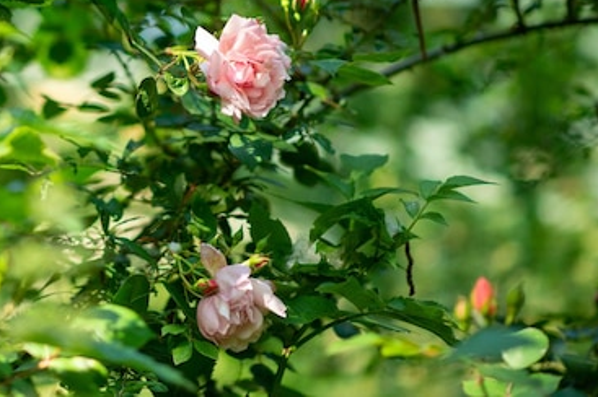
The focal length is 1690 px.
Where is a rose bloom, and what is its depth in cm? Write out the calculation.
Location: (233, 303)
Endpoints: (212, 246), (246, 347)
Span in pixels = sqrt((246 - 212)**2 + (347 - 246)**2) = 107 px
Actual span ~ 7.1 cm
Depth = focal length * actual span / span in pixels = 1690 * 7.1 / 107 = 112.1 cm
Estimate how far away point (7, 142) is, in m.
0.941
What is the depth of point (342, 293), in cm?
114.7
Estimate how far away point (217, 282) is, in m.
1.136
